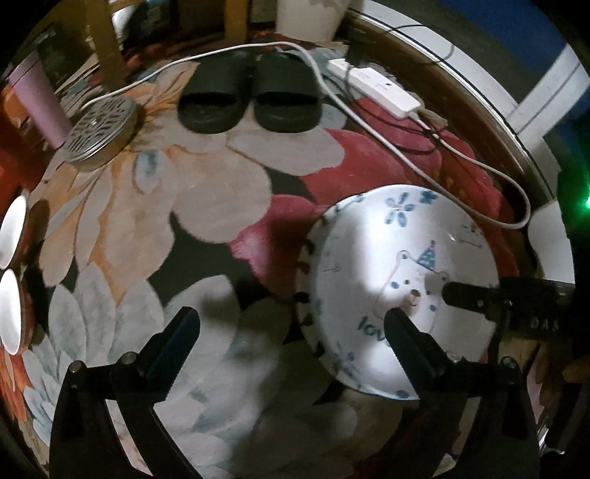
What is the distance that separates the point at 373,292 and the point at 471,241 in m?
0.12

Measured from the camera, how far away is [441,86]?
13.08 inches

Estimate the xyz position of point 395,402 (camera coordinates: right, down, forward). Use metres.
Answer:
(0.104, 0.161, 0.175)

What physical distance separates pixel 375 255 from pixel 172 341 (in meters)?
0.17

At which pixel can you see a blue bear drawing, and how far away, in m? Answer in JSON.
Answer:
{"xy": [398, 265], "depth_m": 0.192}

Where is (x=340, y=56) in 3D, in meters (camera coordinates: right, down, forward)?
(0.109, -0.439, 0.382)

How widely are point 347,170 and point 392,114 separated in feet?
0.58

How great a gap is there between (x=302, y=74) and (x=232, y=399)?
1.305 ft

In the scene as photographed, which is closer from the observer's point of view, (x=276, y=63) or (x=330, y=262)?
(x=330, y=262)

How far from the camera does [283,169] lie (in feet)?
0.81

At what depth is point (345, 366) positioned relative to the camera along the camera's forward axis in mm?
137

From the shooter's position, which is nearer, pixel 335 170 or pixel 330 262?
pixel 330 262

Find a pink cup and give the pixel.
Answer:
(37,96)

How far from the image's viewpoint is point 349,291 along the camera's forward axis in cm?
17.5

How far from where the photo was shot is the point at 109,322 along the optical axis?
0.536 feet

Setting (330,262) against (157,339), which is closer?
(157,339)

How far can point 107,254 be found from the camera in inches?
7.23

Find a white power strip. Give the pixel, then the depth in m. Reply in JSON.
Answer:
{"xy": [375, 86], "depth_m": 0.308}

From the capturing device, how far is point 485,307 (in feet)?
0.35

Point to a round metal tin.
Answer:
[99, 129]

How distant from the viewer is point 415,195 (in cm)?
18.8
